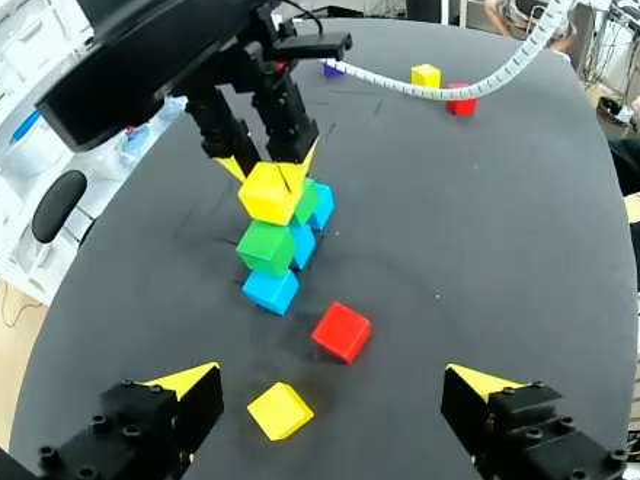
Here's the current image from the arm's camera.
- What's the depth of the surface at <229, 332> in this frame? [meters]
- Somewhere near 0.247 m.
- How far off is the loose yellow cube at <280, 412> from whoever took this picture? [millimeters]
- Maybe 179 mm.
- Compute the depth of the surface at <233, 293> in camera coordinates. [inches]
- Around 10.5 in.
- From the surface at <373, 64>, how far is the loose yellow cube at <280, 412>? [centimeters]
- Somewhere around 49.5 cm.
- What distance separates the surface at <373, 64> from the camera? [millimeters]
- Approximately 442 mm.
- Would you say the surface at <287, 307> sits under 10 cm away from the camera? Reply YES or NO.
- NO
